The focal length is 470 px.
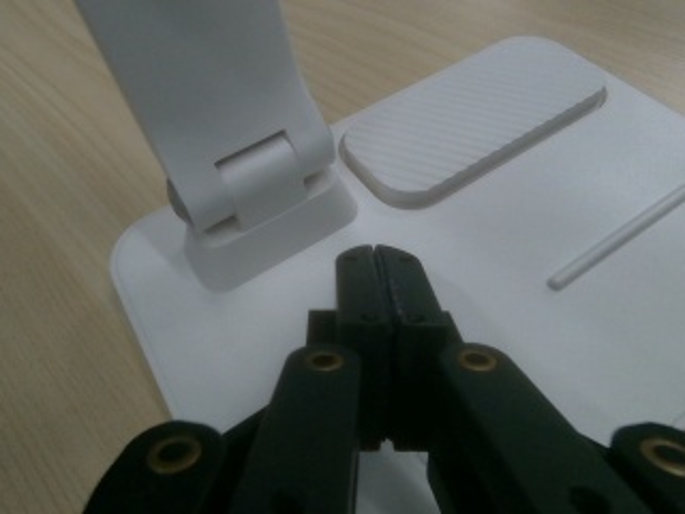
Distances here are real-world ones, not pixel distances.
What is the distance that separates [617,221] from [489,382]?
0.317 ft

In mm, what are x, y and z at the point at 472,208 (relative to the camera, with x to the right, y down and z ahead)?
(39, -14, 140)

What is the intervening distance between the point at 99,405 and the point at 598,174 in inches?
6.26

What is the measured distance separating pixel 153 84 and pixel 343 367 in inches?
2.52

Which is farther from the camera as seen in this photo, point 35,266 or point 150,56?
point 35,266

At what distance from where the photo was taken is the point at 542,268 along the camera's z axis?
13.0cm

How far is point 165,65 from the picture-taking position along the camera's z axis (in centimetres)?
8.7

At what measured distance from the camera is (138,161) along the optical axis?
17.7 cm

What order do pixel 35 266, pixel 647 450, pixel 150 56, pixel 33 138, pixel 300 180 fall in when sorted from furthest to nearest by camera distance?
pixel 33 138
pixel 35 266
pixel 300 180
pixel 150 56
pixel 647 450

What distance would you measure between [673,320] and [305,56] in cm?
17.4

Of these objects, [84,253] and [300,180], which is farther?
[84,253]

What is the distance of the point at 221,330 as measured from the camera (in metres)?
0.112

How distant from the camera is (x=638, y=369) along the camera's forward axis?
113 millimetres

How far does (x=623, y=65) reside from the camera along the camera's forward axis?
192 millimetres

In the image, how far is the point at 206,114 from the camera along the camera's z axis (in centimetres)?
9.5

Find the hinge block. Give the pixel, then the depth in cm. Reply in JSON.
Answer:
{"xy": [266, 204], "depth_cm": 11.4}

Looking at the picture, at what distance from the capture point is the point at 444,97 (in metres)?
0.154

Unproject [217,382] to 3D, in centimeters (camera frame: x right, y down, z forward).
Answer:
(-2.7, 2.7, 10.1)
